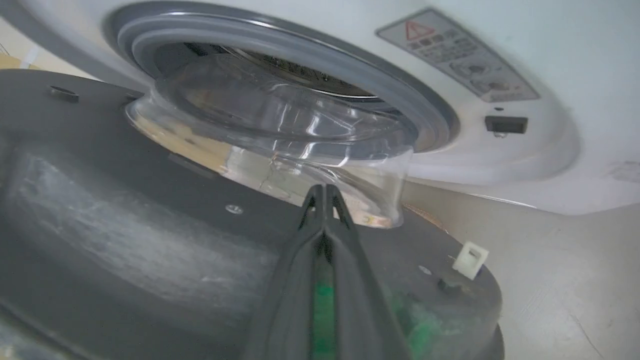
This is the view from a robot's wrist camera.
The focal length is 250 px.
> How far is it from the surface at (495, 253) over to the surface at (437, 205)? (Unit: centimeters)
15.3 centimeters
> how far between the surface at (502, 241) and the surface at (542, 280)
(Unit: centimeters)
Estimated: 9.4 centimeters.
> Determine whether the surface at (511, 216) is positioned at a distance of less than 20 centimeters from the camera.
No.
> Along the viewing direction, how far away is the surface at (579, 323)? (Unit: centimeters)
Somewhere near 41.6 centimeters.
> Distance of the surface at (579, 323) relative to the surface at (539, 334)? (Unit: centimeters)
It comes to 6.9 centimeters.
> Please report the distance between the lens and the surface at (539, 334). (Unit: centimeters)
Its depth is about 44.9 centimeters.
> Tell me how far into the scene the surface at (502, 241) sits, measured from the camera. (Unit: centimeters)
Depth: 51.3 centimeters.
